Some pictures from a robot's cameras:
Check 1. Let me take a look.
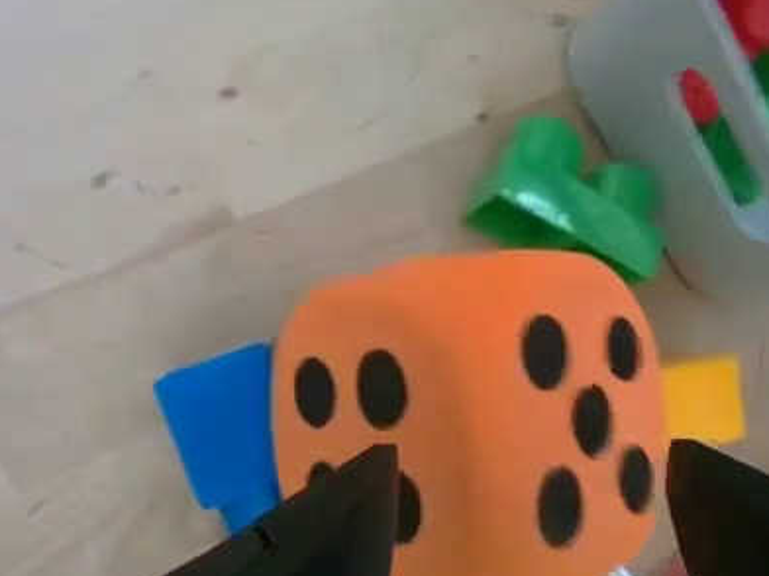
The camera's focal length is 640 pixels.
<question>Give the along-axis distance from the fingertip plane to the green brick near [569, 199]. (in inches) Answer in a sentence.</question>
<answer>Measured along the approach axis, the fingertips are short of the green brick near [569, 199] by 4.3 inches.</answer>
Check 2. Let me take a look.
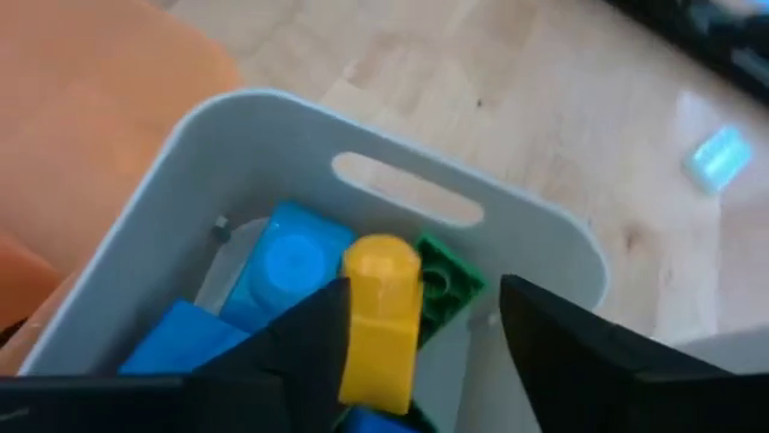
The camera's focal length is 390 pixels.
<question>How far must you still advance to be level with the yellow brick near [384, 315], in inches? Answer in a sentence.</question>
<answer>Along the gripper's pointing direction, the yellow brick near [384, 315] lies ahead of the fingertips by 0.4 inches.</answer>
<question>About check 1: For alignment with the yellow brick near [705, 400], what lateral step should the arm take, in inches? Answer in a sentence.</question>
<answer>To line the gripper up with the yellow brick near [705, 400], it needs to move 2.8 inches to the right.</answer>
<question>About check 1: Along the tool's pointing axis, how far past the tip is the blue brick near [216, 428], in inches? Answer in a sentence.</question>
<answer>Only counting the approach direction, the blue brick near [216, 428] is forward of the fingertip plane by 2.1 inches.</answer>
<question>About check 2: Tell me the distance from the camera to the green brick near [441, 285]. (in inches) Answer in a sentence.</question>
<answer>From the look of it, the green brick near [441, 285] is 5.8 inches from the camera.</answer>
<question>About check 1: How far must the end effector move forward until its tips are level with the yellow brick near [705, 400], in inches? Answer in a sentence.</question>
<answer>The axial distance from the jaws to the yellow brick near [705, 400] is 4.2 inches.</answer>
